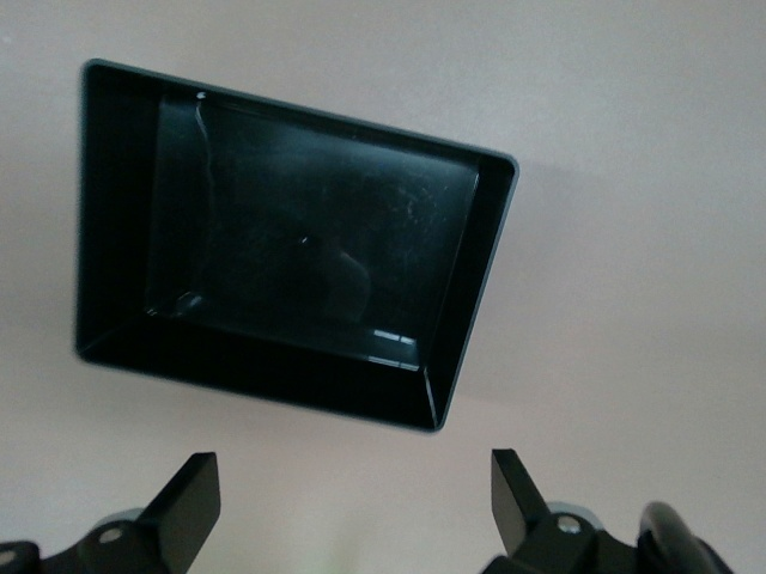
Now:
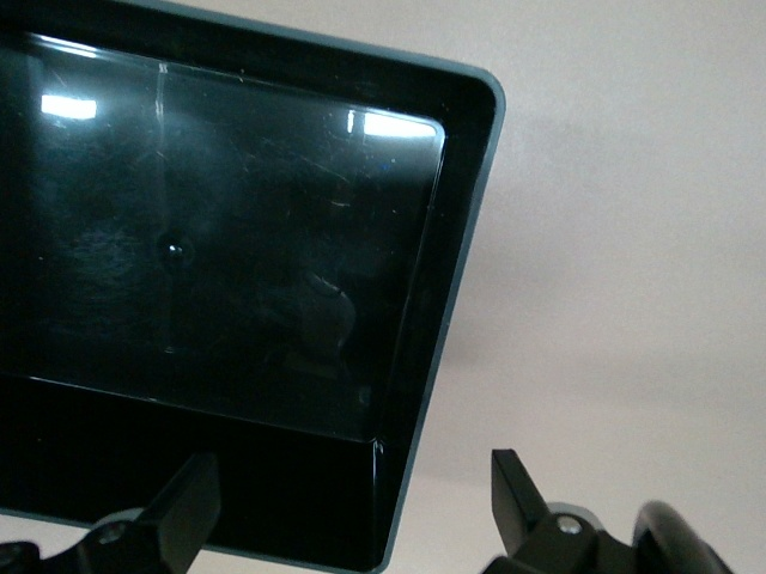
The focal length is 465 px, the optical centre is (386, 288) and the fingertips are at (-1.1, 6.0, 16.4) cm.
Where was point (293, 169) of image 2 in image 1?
[383, 191]
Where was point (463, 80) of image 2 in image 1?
[496, 159]
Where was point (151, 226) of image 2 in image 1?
[289, 225]
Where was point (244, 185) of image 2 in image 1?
[351, 201]
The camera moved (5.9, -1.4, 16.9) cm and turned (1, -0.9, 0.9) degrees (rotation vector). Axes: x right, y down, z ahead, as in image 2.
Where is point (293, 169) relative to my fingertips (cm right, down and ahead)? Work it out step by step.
Match in image 1: (383, 191)
Lens distortion: small
Without the rotation = (383, 191) rotated by (-1, 0.9, -0.9) degrees = (389, 199)
Shift in x = 389 − 293 = 96 px
Pixels from centre = 389 − 386 = 3 px
Depth = (focal length × move right − pixels from centre × move ahead) ÷ shift = (465 × 5.9 − 3 × 16.9) ÷ 96 = (2743.5 − 50.7) ÷ 96 = 2692.8 ÷ 96 = 28.1 cm
Right of the camera = (x − centre x) × depth ÷ focal length = (293 − 386) × 28.1 ÷ 465 = -5.6 cm
Down from the camera = (y − centre y) × depth ÷ focal length = (169 − 288) × 28.1 ÷ 465 = -7.2 cm
From the fingertips = (right, down, depth) − fingertips = (-5.6, -7.2, 28.1) − (-1.1, 6.0, 16.4) = (-4.5, -13.2, 11.7) cm
Between the fingers? no
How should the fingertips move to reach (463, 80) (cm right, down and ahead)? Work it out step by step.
Match in image 1: (496, 159)
Lens distortion: small
Without the rotation = (496, 159) rotated by (-1, 0.9, -0.9) degrees = (501, 165)
Shift in y = 165 − 80 = 85 px
Pixels from centre = 165 − 288 = -123 px
Depth = (focal length × move down − pixels from centre × move ahead) ÷ shift = (465 × (-1.4) − (-123) × 16.9) ÷ 85 = (-651 − (-2078.7)) ÷ 85 = 1427.7 ÷ 85 = 16.8 cm
Right of the camera = (x − centre x) × depth ÷ focal length = (463 − 386) × 16.8 ÷ 465 = 2.8 cm
Down from the camera = (y − centre y) × depth ÷ focal length = (80 − 288) × 16.8 ÷ 465 = -7.5 cm
From the fingertips = (right, down, depth) − fingertips = (2.8, -7.5, 16.8) − (-1.1, 6.0, 16.4) = (3.9, -13.5, 0.4) cm
Between the fingers? no
